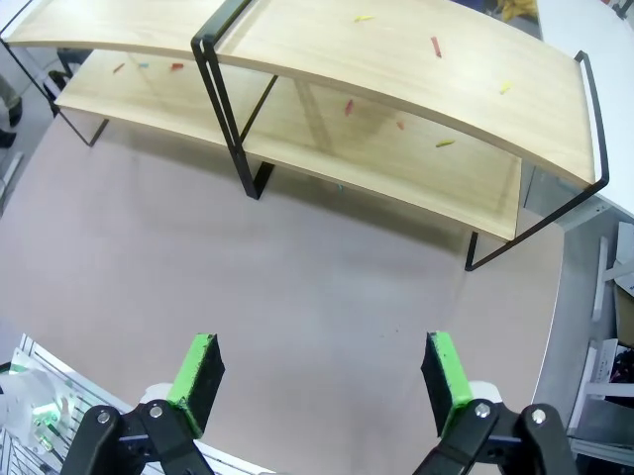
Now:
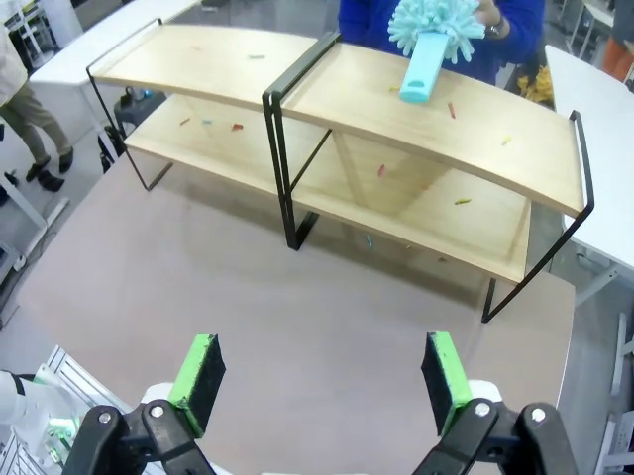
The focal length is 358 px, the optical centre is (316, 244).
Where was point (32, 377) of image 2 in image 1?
[8, 366]
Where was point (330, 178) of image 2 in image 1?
[288, 121]
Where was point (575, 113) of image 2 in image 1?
[582, 53]
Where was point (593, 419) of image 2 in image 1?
[574, 345]
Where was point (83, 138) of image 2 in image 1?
[32, 85]
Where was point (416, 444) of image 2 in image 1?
[399, 405]
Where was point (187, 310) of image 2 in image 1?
[146, 279]
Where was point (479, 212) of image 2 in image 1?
[465, 156]
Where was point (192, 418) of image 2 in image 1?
on the gripper
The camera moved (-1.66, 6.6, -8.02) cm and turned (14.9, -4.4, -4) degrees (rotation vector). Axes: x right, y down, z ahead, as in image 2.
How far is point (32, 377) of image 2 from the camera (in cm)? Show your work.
Same point in image 1: (8, 366)
Lens distortion: too large to triangulate
Depth ≈ 68.8 cm
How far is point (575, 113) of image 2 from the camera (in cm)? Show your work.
Same point in image 1: (582, 53)
Lens distortion: too large to triangulate
Depth ≈ 40.5 cm
